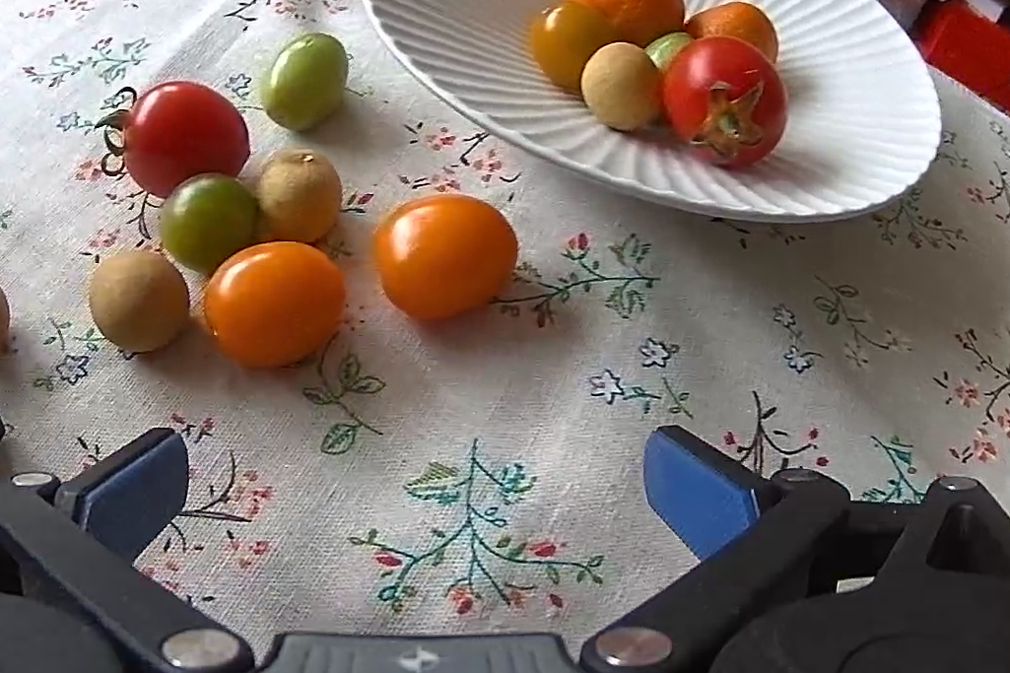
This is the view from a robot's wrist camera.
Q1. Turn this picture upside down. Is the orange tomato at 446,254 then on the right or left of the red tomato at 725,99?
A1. right

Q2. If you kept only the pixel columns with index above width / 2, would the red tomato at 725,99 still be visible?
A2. yes

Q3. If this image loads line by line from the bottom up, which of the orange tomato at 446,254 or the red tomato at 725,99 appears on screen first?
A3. the orange tomato

